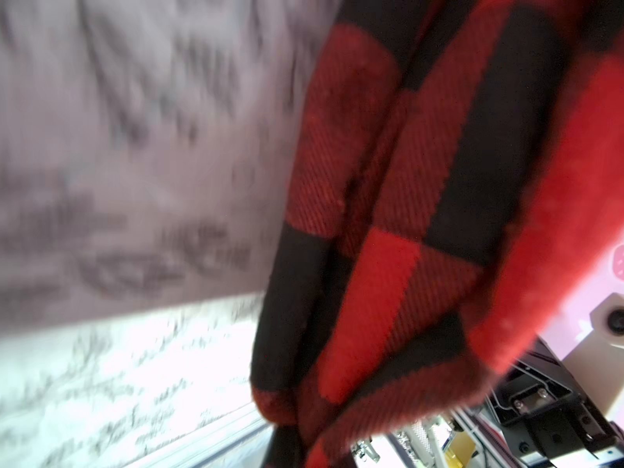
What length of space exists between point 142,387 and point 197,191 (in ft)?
0.28

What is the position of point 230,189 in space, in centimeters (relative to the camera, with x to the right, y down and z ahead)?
(-2.2, -1.1, 7.1)

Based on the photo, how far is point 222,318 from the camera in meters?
0.10

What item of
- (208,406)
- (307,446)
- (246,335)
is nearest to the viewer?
(307,446)

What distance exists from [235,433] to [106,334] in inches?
7.31

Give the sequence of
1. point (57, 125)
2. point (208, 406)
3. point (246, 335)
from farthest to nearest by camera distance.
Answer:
point (208, 406), point (246, 335), point (57, 125)

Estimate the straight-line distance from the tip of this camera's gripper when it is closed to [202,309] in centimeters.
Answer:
4.8

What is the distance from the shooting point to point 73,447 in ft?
0.33

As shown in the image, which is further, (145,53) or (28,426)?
(28,426)

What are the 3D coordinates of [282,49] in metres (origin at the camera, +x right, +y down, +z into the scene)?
(-0.006, -0.037, 0.058)

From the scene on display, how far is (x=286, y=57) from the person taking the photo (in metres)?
0.06

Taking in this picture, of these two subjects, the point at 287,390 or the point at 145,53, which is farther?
the point at 287,390

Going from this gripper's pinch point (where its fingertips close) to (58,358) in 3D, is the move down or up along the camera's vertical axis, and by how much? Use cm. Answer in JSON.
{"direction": "up", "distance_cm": 2.2}

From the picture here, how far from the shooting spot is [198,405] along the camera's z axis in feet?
0.47

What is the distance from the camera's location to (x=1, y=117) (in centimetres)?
4.0

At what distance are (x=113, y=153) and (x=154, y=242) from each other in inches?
0.92

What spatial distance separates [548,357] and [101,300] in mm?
308

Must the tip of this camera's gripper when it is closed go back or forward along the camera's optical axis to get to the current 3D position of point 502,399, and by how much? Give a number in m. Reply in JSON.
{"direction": "forward", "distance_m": 0.125}

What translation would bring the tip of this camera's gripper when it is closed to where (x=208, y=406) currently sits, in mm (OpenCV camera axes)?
(-59, 41, 57)

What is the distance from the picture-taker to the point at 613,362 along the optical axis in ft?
0.60

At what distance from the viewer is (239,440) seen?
227 mm

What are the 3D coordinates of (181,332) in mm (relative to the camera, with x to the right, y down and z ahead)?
(-48, 34, 95)

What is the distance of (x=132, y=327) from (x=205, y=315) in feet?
0.08

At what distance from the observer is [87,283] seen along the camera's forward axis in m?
0.06

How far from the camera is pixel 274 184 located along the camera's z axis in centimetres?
7.9

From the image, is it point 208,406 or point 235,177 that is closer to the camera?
point 235,177

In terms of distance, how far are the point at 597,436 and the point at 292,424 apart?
0.25m
